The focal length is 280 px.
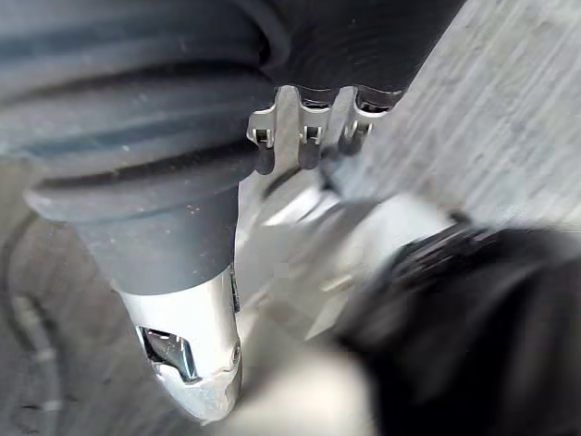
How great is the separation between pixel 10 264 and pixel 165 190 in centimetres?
98.2

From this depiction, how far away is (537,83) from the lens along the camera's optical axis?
551mm

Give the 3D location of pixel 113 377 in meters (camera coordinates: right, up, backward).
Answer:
(-0.489, -0.440, -0.736)

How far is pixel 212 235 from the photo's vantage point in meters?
0.06

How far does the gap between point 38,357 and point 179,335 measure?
3.359ft

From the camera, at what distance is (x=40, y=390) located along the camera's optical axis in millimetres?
759

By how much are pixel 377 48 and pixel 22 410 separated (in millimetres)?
1260

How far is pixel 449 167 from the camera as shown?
1.921 feet

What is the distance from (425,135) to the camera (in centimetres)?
57.8

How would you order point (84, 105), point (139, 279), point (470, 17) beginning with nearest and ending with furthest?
point (84, 105), point (139, 279), point (470, 17)

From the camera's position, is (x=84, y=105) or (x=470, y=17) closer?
(x=84, y=105)

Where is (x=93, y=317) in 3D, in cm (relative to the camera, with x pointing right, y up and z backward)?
(-51.9, -26.4, -70.9)

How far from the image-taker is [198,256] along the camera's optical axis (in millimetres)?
60

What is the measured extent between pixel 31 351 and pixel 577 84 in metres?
1.44

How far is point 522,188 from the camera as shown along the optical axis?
1.922 feet

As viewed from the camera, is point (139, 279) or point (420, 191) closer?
point (139, 279)

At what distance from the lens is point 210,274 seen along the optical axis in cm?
6.5

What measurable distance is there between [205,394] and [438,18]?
0.412 feet

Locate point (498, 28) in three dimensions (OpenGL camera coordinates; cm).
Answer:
(38.4, 35.1, -54.0)

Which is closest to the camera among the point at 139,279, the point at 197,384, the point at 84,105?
the point at 84,105

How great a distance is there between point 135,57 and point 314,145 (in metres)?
0.14

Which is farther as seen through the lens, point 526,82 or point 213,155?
point 526,82

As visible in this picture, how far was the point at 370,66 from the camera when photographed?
0.08 meters
